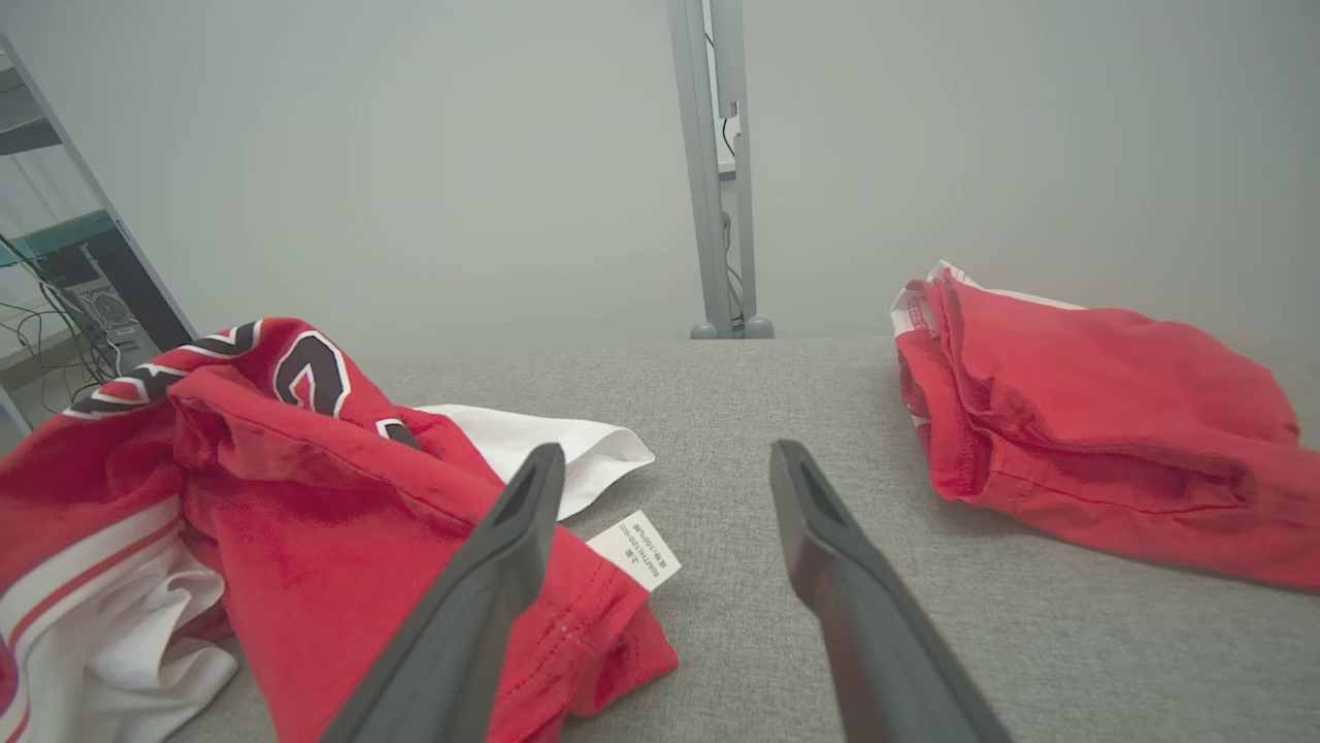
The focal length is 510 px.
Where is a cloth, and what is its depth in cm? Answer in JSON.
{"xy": [240, 462], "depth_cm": 17.4}
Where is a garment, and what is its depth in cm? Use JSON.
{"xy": [1107, 429], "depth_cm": 17.7}
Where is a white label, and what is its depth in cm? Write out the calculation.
Position in the image: (630, 545)
Edge pixels: (613, 526), (659, 584)
Size in pixels = sqrt((659 - 613)^2 + (584 - 526)^2) = 74 px
True size ≈ 2.4 cm
Depth = focal length * true size / size in pixels = 510 * 2.4 / 74 = 16.5 cm
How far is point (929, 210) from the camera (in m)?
0.60
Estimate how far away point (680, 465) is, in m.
0.26
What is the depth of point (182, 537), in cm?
19.4
